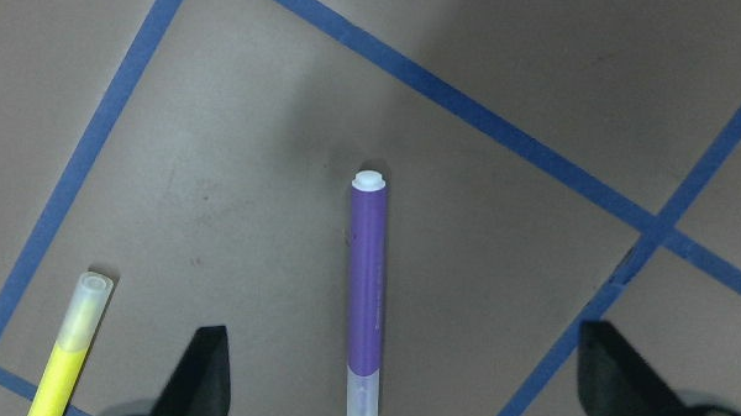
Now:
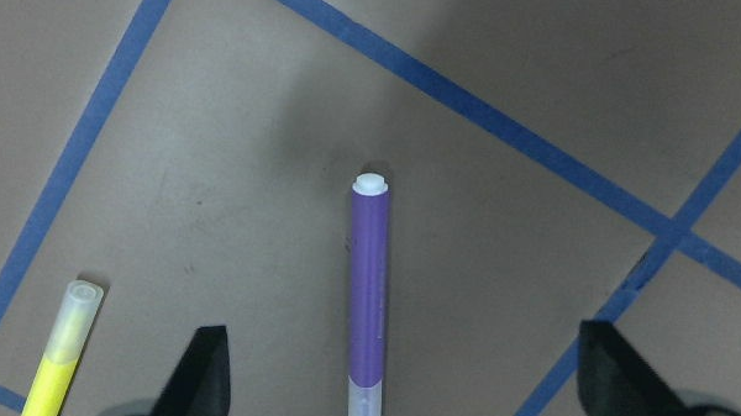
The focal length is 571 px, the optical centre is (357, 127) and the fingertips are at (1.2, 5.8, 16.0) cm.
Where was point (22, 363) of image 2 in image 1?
[34, 353]
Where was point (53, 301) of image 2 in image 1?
[65, 292]
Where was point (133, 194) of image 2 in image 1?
[143, 189]
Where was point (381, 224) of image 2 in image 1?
[379, 219]
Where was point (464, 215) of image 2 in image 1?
[459, 211]
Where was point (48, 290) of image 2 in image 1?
[60, 281]
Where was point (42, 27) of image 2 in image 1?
[60, 29]
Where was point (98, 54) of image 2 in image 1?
[110, 55]
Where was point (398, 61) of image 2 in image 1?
[396, 63]
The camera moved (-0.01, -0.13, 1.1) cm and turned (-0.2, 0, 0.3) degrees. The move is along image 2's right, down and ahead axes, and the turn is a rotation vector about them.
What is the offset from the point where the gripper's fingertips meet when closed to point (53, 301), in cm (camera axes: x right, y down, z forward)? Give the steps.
Same point in image 1: (65, 292)
Lens distortion: small
Corrected for the turn = (65, 292) rotated by (0.2, 0, -0.3) degrees = (66, 291)
Shift in x = 66 - 53 = 13 px
Pixels from centre = 66 - 357 = -291 px
Depth = (focal length * move right - pixels from centre * move ahead) / shift = (571 * (-0.01) - (-291) * 1.1) / 13 = (-5.71 - (-320.1)) / 13 = 314.39 / 13 = 24.2 cm
Right of the camera = (x - centre x) * depth / focal length = (53 - 357) * 24.2 / 571 = -12.9 cm
Down from the camera = (y - centre y) * depth / focal length = (301 - 127) * 24.2 / 571 = 7.4 cm
From the fingertips = (right, down, depth) - fingertips = (-12.9, 7.4, 24.2) - (1.2, 5.8, 16.0) = (-14.1, 1.6, 8.2) cm
Between the fingers? no
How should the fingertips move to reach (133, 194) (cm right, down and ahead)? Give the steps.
Same point in image 1: (143, 189)
Lens distortion: small
Corrected for the turn = (143, 189) rotated by (0.2, 0, -0.3) degrees = (143, 188)
Shift in x = 143 - 133 = 10 px
Pixels from centre = 143 - 357 = -214 px
Depth = (focal length * move right - pixels from centre * move ahead) / shift = (571 * (-0.01) - (-214) * 1.1) / 10 = (-5.71 - (-235.4)) / 10 = 229.69 / 10 = 23.0 cm
Right of the camera = (x - centre x) * depth / focal length = (133 - 357) * 23.0 / 571 = -9.0 cm
Down from the camera = (y - centre y) * depth / focal length = (194 - 127) * 23.0 / 571 = 2.7 cm
From the fingertips = (right, down, depth) - fingertips = (-9.0, 2.7, 23.0) - (1.2, 5.8, 16.0) = (-10.2, -3.1, 7.0) cm
Between the fingers? no
